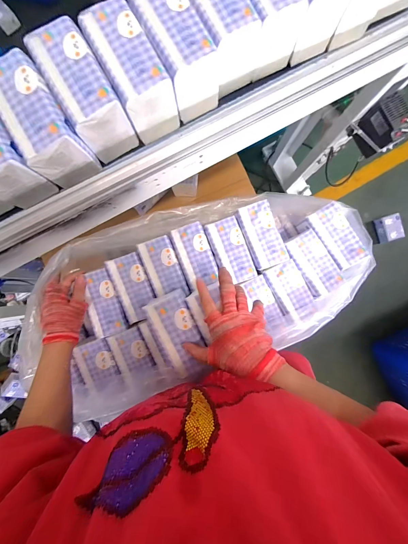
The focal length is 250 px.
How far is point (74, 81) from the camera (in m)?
0.28
